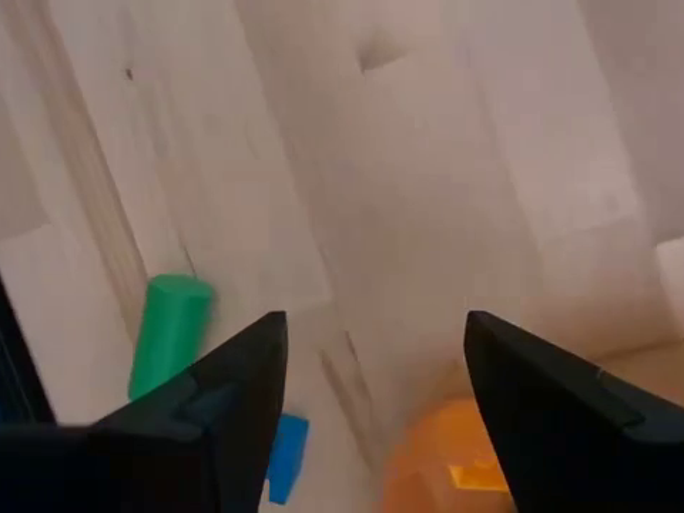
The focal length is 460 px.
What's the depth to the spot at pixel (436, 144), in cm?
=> 21.2
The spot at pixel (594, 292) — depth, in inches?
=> 8.1
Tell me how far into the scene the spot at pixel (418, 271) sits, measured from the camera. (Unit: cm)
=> 22.0
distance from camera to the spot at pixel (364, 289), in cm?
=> 22.6
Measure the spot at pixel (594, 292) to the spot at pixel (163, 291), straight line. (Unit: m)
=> 0.200
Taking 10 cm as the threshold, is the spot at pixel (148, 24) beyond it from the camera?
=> yes
